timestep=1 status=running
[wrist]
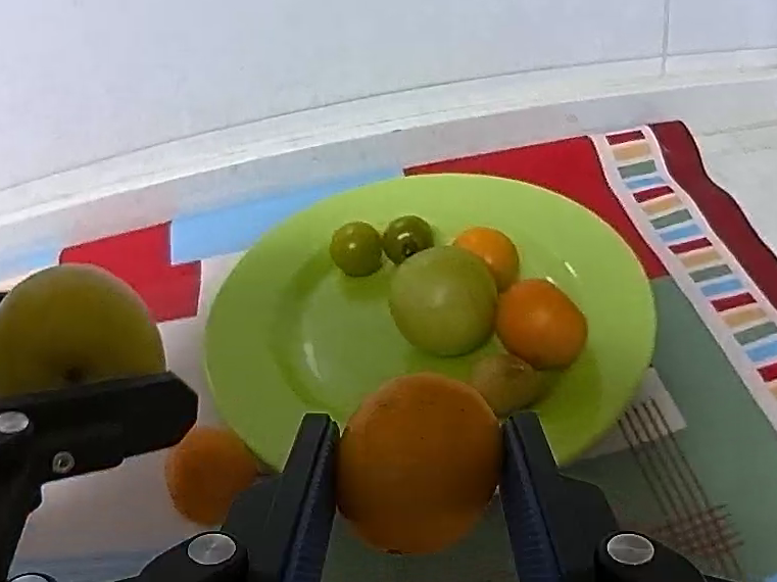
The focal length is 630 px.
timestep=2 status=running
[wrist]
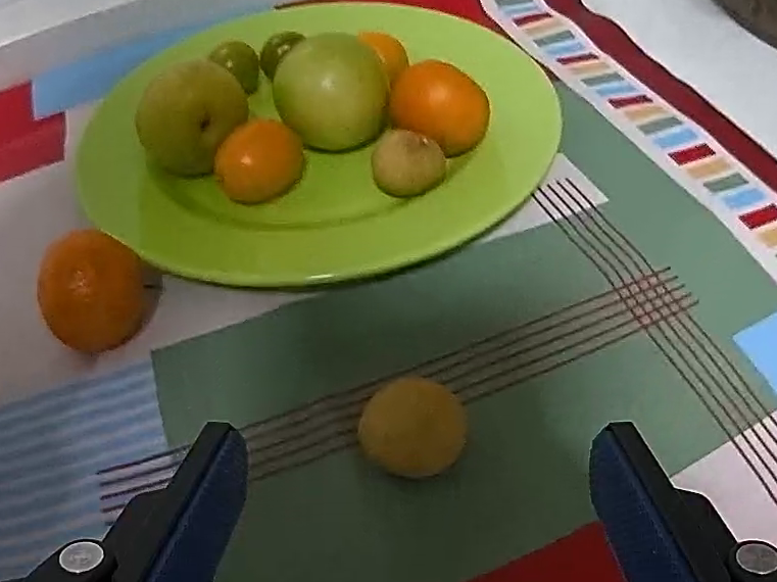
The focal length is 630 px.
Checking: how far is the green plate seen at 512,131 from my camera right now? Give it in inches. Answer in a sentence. In camera coordinates, the green plate seen at 512,131 has a depth of 10.4 in.
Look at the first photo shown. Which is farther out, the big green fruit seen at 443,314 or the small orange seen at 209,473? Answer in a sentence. Of the two, the big green fruit seen at 443,314 and the small orange seen at 209,473, the farther is the big green fruit.
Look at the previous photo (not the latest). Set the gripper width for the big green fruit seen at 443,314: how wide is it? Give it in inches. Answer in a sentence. Side to side, the width of the big green fruit seen at 443,314 is about 1.9 in.
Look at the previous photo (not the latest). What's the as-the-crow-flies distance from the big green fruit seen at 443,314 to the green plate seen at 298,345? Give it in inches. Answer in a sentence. Going straight from the big green fruit seen at 443,314 to the green plate seen at 298,345 covers 3.3 in.
